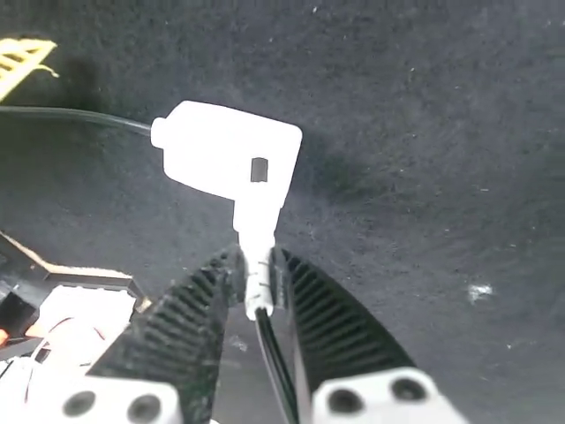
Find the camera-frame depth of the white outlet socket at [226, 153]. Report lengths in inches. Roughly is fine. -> 6
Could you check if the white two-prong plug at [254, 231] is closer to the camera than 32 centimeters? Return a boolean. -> True
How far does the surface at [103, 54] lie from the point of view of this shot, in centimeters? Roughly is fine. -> 15
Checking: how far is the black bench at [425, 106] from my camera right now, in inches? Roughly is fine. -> 5
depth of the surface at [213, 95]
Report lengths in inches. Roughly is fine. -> 6
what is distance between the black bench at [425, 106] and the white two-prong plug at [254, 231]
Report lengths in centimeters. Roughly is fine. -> 7
